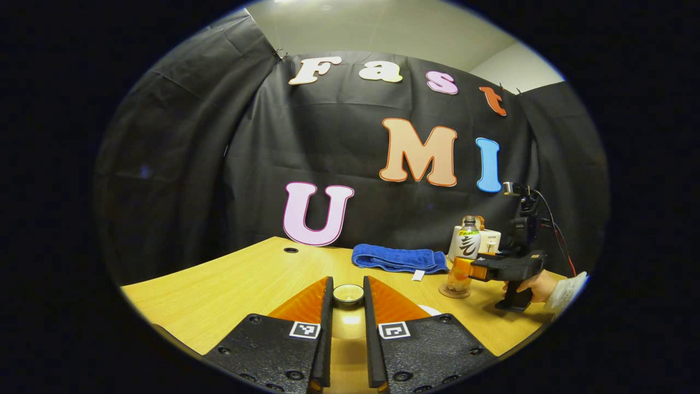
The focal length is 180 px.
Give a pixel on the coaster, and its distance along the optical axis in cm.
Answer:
(455, 293), 30.0 cm

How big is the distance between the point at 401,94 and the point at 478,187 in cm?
72.0

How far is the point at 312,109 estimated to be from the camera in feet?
2.665

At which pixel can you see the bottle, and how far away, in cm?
(467,247), 29.7 cm

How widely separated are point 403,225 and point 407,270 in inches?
11.73

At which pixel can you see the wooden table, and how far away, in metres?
(230,285), 0.252 metres

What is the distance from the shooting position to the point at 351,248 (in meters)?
0.759

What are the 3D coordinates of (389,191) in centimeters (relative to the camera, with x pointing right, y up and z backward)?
(17.2, 3.8, -76.6)

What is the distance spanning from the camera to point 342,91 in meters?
0.817

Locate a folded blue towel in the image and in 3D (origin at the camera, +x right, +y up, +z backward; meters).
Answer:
(398, 258), at (0.165, -0.227, -0.551)

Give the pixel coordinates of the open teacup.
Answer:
[431,311]

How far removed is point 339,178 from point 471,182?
67.2 centimetres

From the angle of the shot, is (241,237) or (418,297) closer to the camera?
(418,297)

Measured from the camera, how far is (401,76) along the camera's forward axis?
2.665 ft

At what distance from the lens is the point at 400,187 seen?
76.3 centimetres

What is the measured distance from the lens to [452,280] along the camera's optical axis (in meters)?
0.311

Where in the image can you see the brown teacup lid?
[349, 296]

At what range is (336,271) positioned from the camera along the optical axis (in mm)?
459

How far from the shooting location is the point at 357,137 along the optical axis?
79.2 centimetres

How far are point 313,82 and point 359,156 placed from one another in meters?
0.645

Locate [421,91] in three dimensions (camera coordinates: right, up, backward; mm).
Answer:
(423, 734, -794)

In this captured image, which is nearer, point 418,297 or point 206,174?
point 418,297

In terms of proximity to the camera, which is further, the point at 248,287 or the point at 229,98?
the point at 229,98
